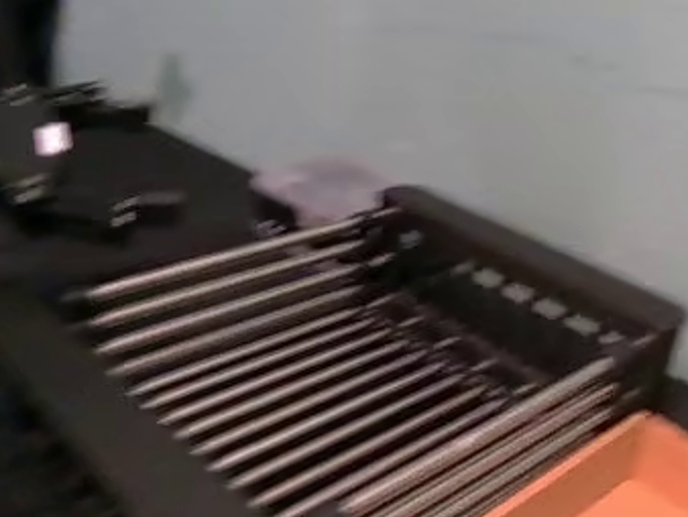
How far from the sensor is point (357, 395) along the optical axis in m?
0.449

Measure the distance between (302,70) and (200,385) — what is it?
1.222 ft

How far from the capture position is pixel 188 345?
45.4 centimetres

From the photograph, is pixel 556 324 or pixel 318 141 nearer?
pixel 556 324

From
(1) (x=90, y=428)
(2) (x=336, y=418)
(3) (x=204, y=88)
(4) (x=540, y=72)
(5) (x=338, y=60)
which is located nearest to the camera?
(1) (x=90, y=428)

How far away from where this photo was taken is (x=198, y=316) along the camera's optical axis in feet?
1.490

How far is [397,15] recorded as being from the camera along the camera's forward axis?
627 mm

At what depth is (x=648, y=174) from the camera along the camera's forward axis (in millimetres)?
480

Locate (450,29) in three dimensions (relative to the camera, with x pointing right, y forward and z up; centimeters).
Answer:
(7.7, 58.6, 16.1)

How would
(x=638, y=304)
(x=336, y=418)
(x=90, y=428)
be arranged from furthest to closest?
(x=336, y=418) > (x=638, y=304) > (x=90, y=428)

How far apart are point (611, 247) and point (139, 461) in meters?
0.349

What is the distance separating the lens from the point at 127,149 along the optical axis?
0.871 meters

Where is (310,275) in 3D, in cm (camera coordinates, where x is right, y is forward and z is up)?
(-2.0, 50.7, -1.2)

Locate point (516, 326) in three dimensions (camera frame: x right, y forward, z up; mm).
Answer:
(100, 460, -39)

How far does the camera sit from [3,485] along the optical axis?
0.395 metres

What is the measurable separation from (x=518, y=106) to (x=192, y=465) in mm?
370

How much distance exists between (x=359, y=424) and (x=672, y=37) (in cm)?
27.9

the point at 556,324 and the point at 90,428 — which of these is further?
the point at 556,324

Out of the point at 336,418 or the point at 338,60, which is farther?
the point at 338,60

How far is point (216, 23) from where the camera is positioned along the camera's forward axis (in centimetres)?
82.3

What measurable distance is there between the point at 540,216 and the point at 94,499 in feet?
1.116

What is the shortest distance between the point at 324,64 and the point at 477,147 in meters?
0.183

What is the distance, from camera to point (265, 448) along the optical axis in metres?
0.403
